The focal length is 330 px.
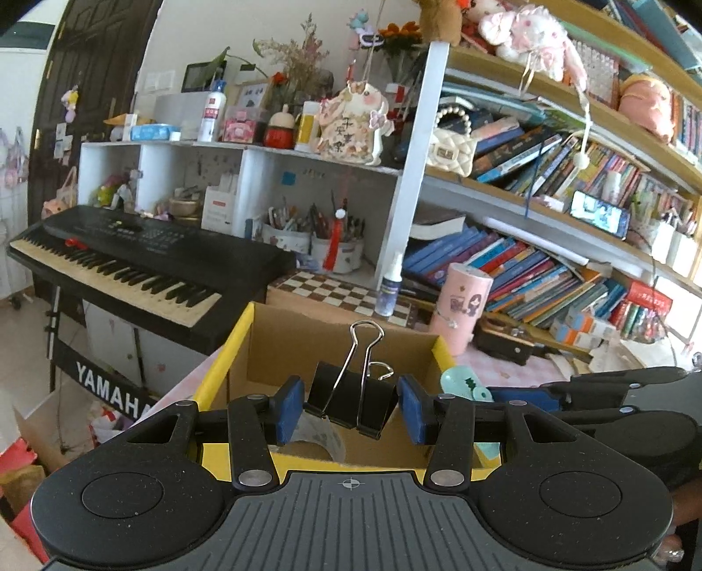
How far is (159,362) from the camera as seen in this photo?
1045 millimetres

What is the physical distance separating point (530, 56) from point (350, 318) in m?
0.67

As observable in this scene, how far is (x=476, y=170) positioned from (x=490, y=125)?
0.366ft

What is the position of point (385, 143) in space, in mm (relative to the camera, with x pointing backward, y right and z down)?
(-657, 71, -348)

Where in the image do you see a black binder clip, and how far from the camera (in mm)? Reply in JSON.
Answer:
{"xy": [351, 398], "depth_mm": 146}

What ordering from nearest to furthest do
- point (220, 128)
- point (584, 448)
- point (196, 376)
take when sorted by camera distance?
point (584, 448) → point (196, 376) → point (220, 128)

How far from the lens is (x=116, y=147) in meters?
0.95

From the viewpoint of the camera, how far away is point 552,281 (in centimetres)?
70.6

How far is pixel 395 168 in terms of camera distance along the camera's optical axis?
2.234 feet

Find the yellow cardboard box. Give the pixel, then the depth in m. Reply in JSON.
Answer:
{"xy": [228, 352], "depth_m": 0.282}

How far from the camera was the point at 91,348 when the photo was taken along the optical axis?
3.673ft

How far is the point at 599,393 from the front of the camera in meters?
0.14

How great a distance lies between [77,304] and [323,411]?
6.635 ft

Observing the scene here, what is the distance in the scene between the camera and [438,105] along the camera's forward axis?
1.893 ft

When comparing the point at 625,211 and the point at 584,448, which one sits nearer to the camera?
the point at 584,448

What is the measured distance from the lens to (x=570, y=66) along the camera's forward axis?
457 millimetres

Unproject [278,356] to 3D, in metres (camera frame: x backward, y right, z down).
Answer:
(-0.400, -0.093, 0.068)

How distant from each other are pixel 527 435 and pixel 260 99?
102.4 centimetres

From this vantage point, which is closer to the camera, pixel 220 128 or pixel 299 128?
pixel 299 128
